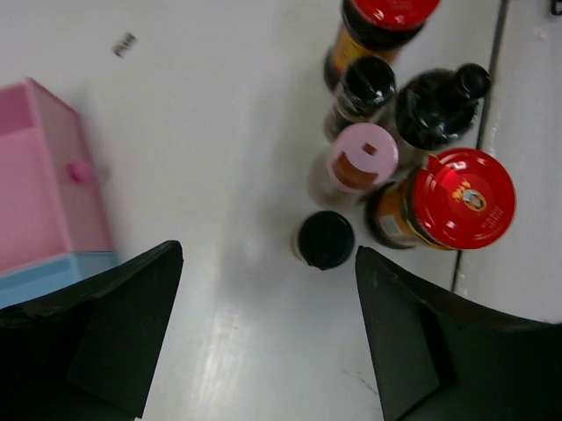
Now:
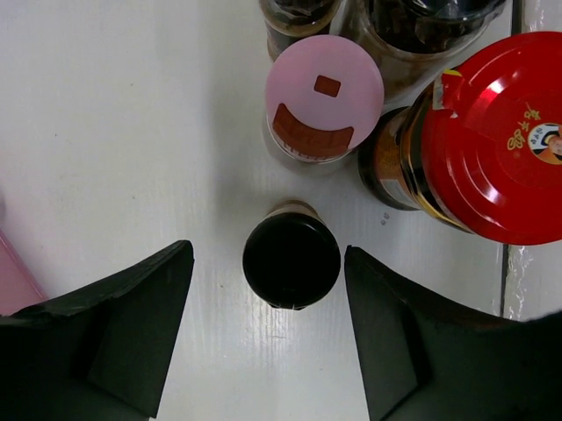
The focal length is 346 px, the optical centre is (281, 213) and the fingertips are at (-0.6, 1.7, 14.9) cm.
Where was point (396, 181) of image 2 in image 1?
[392, 216]
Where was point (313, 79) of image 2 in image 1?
[362, 143]
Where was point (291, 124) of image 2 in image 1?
[344, 163]
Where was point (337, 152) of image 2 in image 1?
[366, 185]
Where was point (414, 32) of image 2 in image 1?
[418, 136]
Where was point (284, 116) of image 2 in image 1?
[342, 157]
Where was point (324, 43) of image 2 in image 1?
[372, 127]
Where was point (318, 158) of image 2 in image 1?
[351, 188]
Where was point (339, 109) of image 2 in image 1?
[372, 162]
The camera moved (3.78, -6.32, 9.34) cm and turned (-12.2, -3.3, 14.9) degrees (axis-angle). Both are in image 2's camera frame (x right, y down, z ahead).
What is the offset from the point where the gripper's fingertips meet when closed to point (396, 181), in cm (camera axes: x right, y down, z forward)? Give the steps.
Match in image 1: (392, 216)
Lens distortion: small
Corrected for the turn = (392, 216) rotated by (12.2, 3.3, -14.9) degrees = (405, 108)
Disparity in y = 108 − 181 = -73 px
Pixels from centre = 108 − 213 = -105 px
Depth = (focal length × move down − pixels from centre × move ahead) ÷ disparity = (346 × (-6.32) − (-105) × 9.34) ÷ (-73) = (-2186.72 − (-980.7)) ÷ (-73) = -1206.02 ÷ (-73) = 16.5 cm
Right of the camera = (x − centre x) × depth ÷ focal length = (396 − 281) × 16.5 ÷ 346 = 5.5 cm
Down from the camera = (y − centre y) × depth ÷ focal length = (181 − 213) × 16.5 ÷ 346 = -1.5 cm
From the fingertips = (right, down, depth) − fingertips = (5.5, -1.5, 16.5) − (-0.6, 1.7, 14.9) = (6.1, -3.2, 1.6) cm
Would the fingertips close on that exact spot? no
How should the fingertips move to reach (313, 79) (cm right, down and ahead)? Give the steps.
Match in image 1: (362, 143)
Lens distortion: small
Corrected for the turn = (362, 143) rotated by (12.2, 3.3, -14.9) degrees = (357, 37)
Disparity in x = 357 − 313 = 44 px
Pixels from centre = 357 − 281 = 76 px
Depth = (focal length × move right − pixels from centre × move ahead) ÷ disparity = (346 × 3.78 − 76 × 9.34) ÷ 44 = (1307.88 − 709.84) ÷ 44 = 598.04 ÷ 44 = 13.6 cm
Right of the camera = (x − centre x) × depth ÷ focal length = (313 − 281) × 13.6 ÷ 346 = 1.3 cm
Down from the camera = (y − centre y) × depth ÷ focal length = (79 − 213) × 13.6 ÷ 346 = -5.3 cm
From the fingertips = (right, down, depth) − fingertips = (1.3, -5.3, 13.6) − (-0.6, 1.7, 14.9) = (1.9, -7.0, -1.3) cm
Would the fingertips close on that exact spot? no
